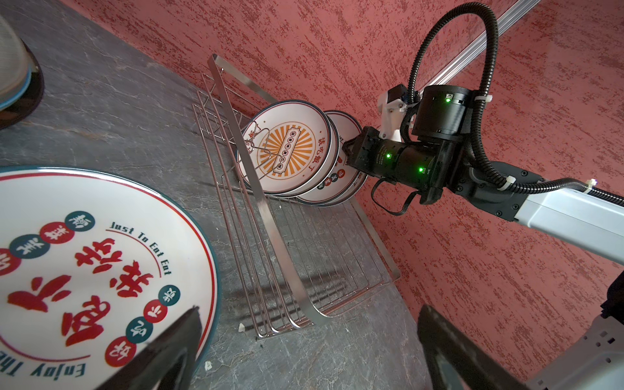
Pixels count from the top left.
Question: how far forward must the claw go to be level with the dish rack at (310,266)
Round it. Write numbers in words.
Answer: twenty-six centimetres

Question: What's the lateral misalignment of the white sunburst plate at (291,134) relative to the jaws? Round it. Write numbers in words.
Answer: left three centimetres

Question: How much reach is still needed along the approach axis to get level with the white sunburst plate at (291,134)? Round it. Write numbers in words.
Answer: thirty-four centimetres

